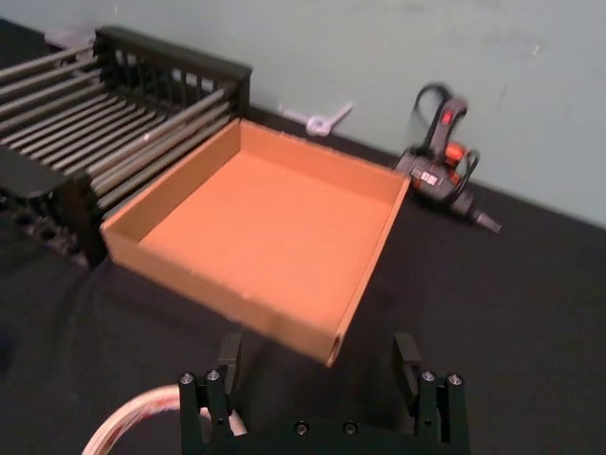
Query: When you look at this picture and think about how far things are from the camera, which would you say is nearer, the brown box near column 218, row 289 or the spot at column 368, row 199?
Result: brown box near column 218, row 289
Query: depth of the spot at column 230, row 371
I need it in centimeters. Digits only.
Result: 15.8
Query: Estimate the distance from the camera to the spot at column 409, row 248. I need it in centimeters. Digits only.
Result: 35.0
Query: How far is it from the white tape near column 133, row 421 over to the brown box near column 218, row 289? I need it in centimeters. Digits only.
Result: 9.4
Query: Say which is more distant from the camera: the spot at column 83, row 219 or the white tape near column 133, row 421.
Result: spot at column 83, row 219
Query: If I'm looking through this camera, how far away is the spot at column 425, row 193? I need it in centimeters. Digits only.
Result: 38.3
